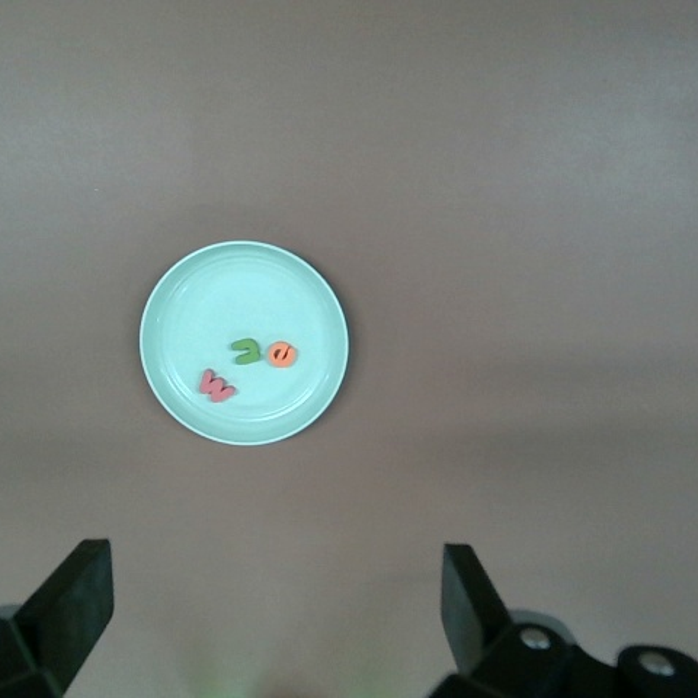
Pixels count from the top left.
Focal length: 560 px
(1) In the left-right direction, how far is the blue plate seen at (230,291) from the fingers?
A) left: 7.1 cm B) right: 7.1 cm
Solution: A) left: 7.1 cm
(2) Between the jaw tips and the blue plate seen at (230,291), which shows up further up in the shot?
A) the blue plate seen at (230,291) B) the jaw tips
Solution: A) the blue plate seen at (230,291)
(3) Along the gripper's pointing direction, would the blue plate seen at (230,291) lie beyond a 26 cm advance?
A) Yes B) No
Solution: A) Yes
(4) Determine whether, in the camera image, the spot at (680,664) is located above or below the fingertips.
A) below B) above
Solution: A) below
